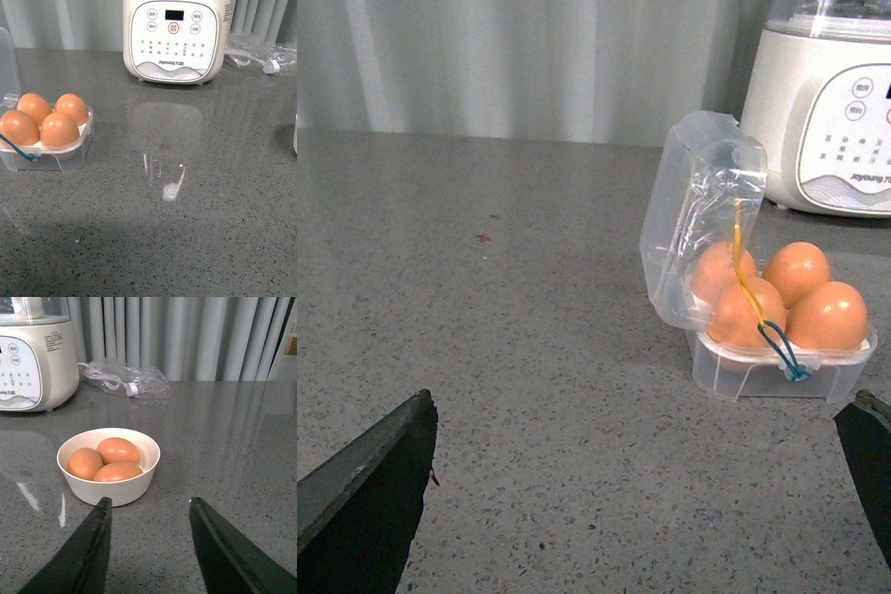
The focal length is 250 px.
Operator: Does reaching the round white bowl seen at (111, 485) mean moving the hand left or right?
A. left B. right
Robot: A
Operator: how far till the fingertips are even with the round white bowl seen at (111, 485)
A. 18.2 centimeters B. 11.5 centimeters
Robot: B
